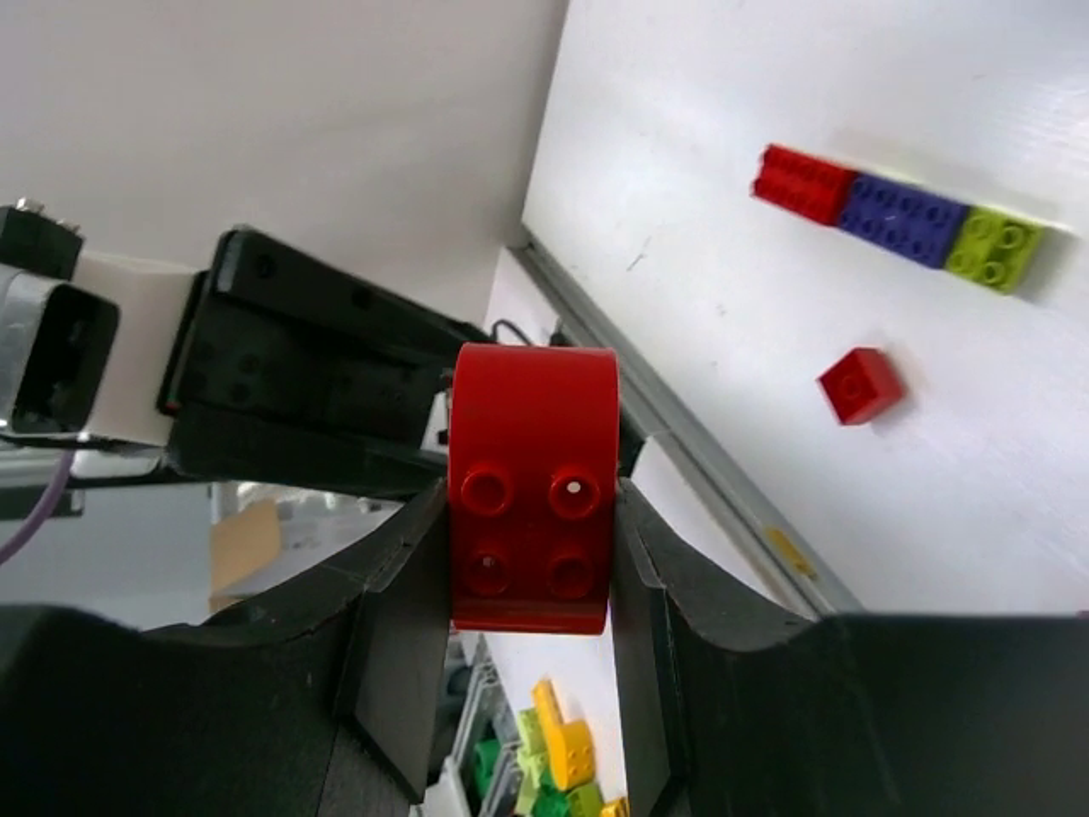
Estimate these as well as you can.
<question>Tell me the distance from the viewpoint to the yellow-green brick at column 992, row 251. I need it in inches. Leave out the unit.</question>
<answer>11.7</answer>
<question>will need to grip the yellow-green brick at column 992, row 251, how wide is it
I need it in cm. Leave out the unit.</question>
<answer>3.1</answer>
